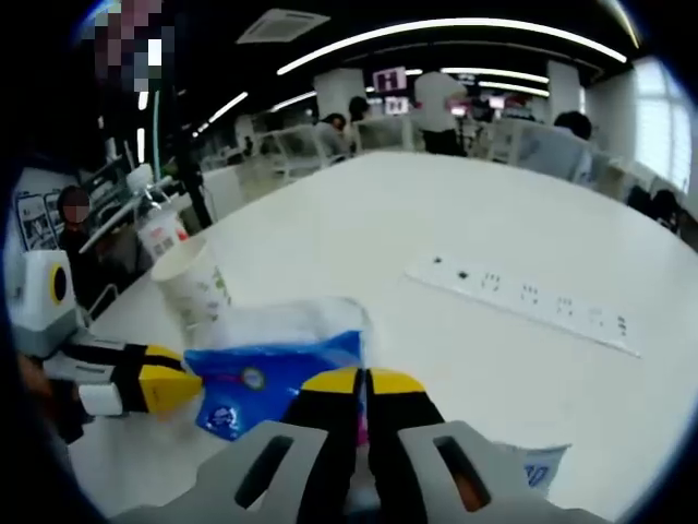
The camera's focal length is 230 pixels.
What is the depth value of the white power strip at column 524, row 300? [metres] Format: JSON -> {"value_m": 0.172}
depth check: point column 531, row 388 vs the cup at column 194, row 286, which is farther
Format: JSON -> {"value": "cup at column 194, row 286"}
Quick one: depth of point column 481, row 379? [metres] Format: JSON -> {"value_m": 0.128}
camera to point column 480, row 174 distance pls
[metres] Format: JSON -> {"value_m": 0.482}
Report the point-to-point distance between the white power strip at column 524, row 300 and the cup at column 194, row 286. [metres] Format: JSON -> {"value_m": 0.289}
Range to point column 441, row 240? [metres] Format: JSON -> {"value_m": 0.267}
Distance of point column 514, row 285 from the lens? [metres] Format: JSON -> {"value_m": 0.189}
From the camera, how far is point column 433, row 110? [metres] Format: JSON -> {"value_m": 1.923}
